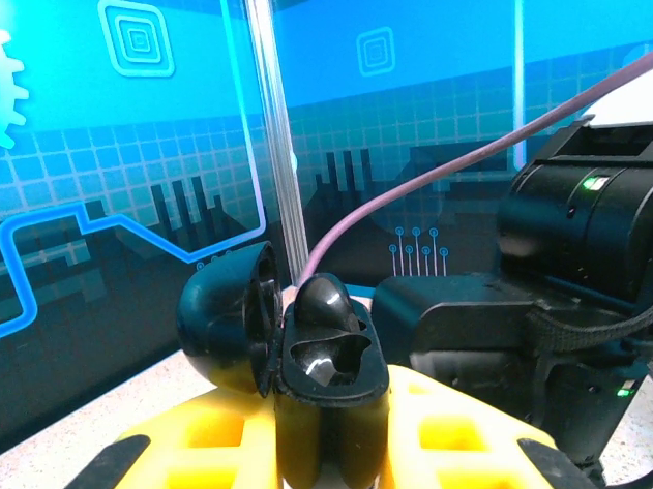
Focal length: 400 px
Prompt: how far apart the black charging case at <330, 411> and the spot at <87, 51>
I need it in inches. Format: JSON
Response: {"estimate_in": 29.0}

Prompt: Estimate how far the spot at <457, 337> lies from the case lid at <228, 313> in the physical scene. I need it in inches. Format: JSON
Response: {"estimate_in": 4.1}

Prompt: How far do you reckon the spot at <49, 156> is from the spot at <215, 130>? I need it in inches. Format: JSON
Response: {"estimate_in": 12.1}

